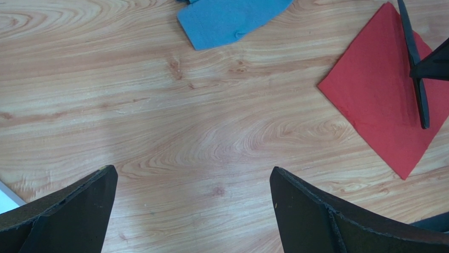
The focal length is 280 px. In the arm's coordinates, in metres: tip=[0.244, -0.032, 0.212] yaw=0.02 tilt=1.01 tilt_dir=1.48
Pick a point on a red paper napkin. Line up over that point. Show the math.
Red paper napkin: at (367, 86)
Where the gripper would land: (165, 174)
Offset right in the picture ≈ 0.302 m
Offset up in the picture ≈ 0.134 m
Picture right, in the arm's axes = (cos(yaw), sin(yaw)) = (cos(0.02), sin(0.02)) = (1.000, 0.020)
Picture up, in the arm's axes = (-sin(yaw), cos(yaw)) = (-0.020, 1.000)
Move = offset right · picture right + offset up · picture up = 0.302 · (1.000, 0.020) + 0.134 · (-0.020, 1.000) = (0.299, 0.140) m
Goal = tip + move = (0.244, -0.032) + (0.299, 0.140) = (0.543, 0.108) m
Distance to move = √(0.299² + 0.140²) = 0.330 m
Lined up already (within 0.02 m)? 0.330 ≥ 0.02, so no
